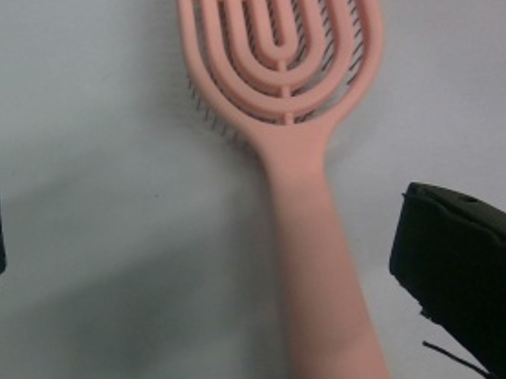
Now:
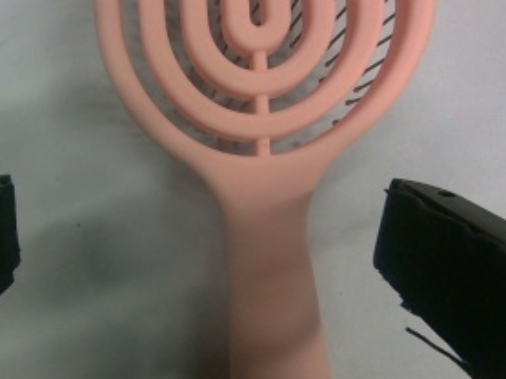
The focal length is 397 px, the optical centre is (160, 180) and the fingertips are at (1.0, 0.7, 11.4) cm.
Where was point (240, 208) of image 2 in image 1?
[278, 159]
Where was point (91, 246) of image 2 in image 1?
[164, 212]
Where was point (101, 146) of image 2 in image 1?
[173, 142]
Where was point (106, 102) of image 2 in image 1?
[179, 113]
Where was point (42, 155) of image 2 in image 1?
[129, 149]
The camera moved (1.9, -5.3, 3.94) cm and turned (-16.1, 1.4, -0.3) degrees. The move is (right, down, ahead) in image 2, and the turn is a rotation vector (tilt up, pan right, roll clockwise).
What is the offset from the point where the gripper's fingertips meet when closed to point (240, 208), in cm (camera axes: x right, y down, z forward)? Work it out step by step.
Match in image 1: (278, 159)
Lens distortion: small
Corrected for the turn = (278, 159) rotated by (16.1, -1.4, 0.3) degrees = (274, 44)
Disparity in y = 44 - 208 = -164 px
Pixels from centre = 44 - 180 = -136 px
Depth = (focal length * move down - pixels from centre * move ahead) / disparity = (397 * (-5.3) - (-136) * 3.94) / (-164) = (-2104.1 - (-535.84)) / (-164) = -1568.26 / (-164) = 9.6 cm
Right of the camera = (x - centre x) * depth / focal length = (240 - 160) * 9.6 / 397 = 1.9 cm
Down from the camera = (y - centre y) * depth / focal length = (208 - 180) * 9.6 / 397 = 0.7 cm
From the fingertips = (right, down, depth) - fingertips = (1.9, 0.7, 9.6) - (1.0, 0.7, 11.4) = (0.9, 0.0, -1.8) cm
Between the fingers? yes
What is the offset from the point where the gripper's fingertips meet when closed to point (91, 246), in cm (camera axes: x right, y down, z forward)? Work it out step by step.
Match in image 1: (164, 212)
Lens distortion: small
Corrected for the turn = (164, 212) rotated by (16.1, -1.4, 0.3) degrees = (154, 99)
Disparity in y = 99 - 246 = -147 px
Pixels from centre = 99 - 180 = -81 px
Depth = (focal length * move down - pixels from centre * move ahead) / disparity = (397 * (-5.3) - (-81) * 3.94) / (-147) = (-2104.1 - (-319.14)) / (-147) = -1784.96 / (-147) = 12.1 cm
Right of the camera = (x - centre x) * depth / focal length = (91 - 160) * 12.1 / 397 = -2.1 cm
Down from the camera = (y - centre y) * depth / focal length = (246 - 180) * 12.1 / 397 = 2.0 cm
From the fingertips = (right, down, depth) - fingertips = (-2.1, 2.0, 12.1) - (1.0, 0.7, 11.4) = (-3.1, 1.3, 0.7) cm
Between the fingers? maybe
